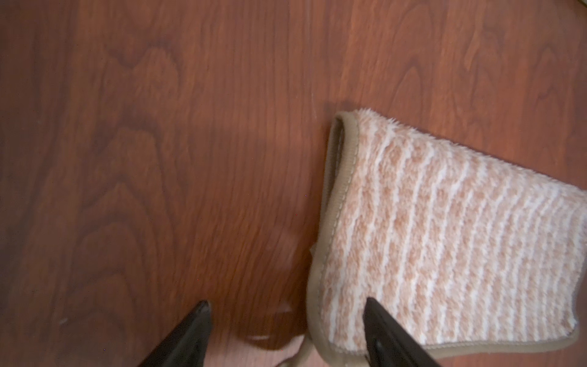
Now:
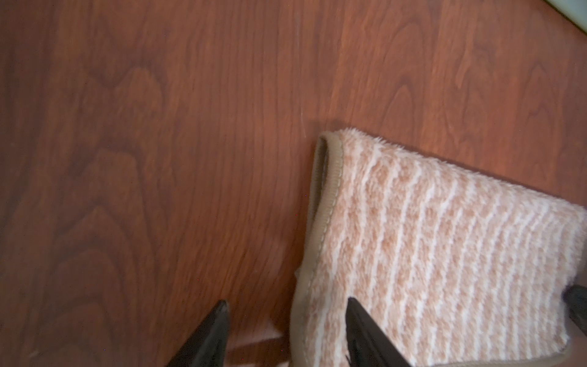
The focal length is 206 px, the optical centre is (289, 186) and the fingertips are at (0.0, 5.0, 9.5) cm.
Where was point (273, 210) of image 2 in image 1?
[284, 190]
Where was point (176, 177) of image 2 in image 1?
[193, 156]
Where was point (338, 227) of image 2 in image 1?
[353, 205]
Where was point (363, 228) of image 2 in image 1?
[376, 207]
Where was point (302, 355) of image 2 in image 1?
[318, 326]
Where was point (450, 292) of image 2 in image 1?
[459, 273]
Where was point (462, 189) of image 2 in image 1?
[473, 171]
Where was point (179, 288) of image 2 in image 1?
[196, 262]
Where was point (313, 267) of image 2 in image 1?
[328, 243]
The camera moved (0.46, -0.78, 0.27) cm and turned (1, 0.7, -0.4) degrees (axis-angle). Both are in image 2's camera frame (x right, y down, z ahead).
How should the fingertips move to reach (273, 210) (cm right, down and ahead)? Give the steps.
In image 1: (284, 190)
Lens distortion: small
Corrected for the turn = (284, 190) rotated by (-1, -0.7, 0.4) degrees = (281, 194)
Disparity in y = 194 - 210 = -16 px
Pixels from centre = 194 - 186 = 8 px
Depth = (focal length * move down - pixels from centre * move ahead) / disparity = (206 * (-0.78) - 8 * 0.27) / (-16) = (-160.68 - 2.16) / (-16) = -162.84 / (-16) = 10.2 cm
Right of the camera = (x - centre x) * depth / focal length = (273 - 289) * 10.2 / 206 = -0.8 cm
Down from the camera = (y - centre y) * depth / focal length = (210 - 186) * 10.2 / 206 = 1.2 cm
Offset = (right, down, depth) - fingertips = (-0.8, 1.2, 10.2) - (0.0, 5.0, 9.5) = (-0.8, -3.8, 0.7) cm
Would closing now pinch that exact spot? no
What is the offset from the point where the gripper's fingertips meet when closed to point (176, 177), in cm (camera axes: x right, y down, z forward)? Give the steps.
In image 1: (193, 156)
Lens distortion: small, but non-square pixels can throw off triangulation
Depth: about 8.8 cm
Right of the camera = (x - centre x) * depth / focal length = (176 - 289) * 8.8 / 206 = -4.8 cm
Down from the camera = (y - centre y) * depth / focal length = (177 - 186) * 8.8 / 206 = -0.4 cm
Offset = (right, down, depth) - fingertips = (-4.8, -0.4, 8.8) - (0.0, 5.0, 9.5) = (-4.8, -5.4, -0.7) cm
Would closing now pinch that exact spot? no
